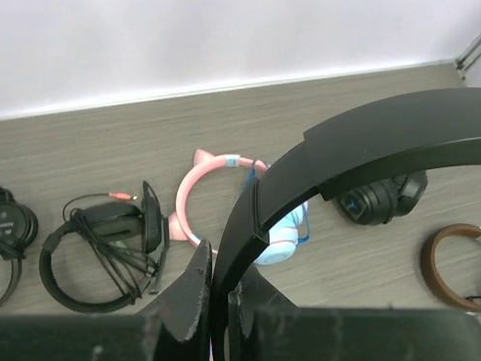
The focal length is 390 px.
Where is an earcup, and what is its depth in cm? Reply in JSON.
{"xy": [283, 235], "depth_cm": 55.6}
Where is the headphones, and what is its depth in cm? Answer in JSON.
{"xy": [7, 225], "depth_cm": 51.8}
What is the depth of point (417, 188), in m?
0.606
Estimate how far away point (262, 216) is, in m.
0.086
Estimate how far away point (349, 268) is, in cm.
63.1
